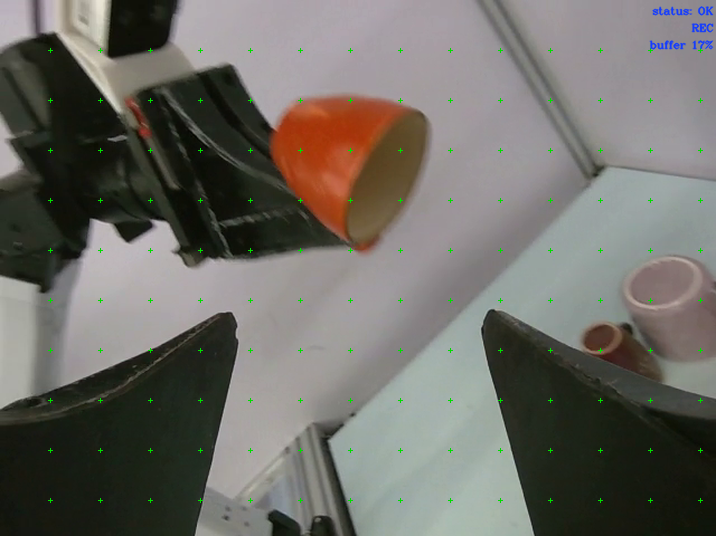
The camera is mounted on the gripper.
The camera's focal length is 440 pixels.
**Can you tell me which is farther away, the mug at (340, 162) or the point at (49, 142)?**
point at (49, 142)

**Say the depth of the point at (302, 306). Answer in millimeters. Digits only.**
772

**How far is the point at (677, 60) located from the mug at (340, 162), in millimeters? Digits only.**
550

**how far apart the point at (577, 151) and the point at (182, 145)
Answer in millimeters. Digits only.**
752

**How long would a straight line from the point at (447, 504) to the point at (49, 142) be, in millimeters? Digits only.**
553

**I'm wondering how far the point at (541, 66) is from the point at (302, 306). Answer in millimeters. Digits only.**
563

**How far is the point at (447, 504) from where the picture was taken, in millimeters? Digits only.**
540

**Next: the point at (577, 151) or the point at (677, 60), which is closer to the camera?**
point at (677, 60)

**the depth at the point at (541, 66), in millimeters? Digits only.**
706

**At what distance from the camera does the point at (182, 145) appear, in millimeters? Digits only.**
228

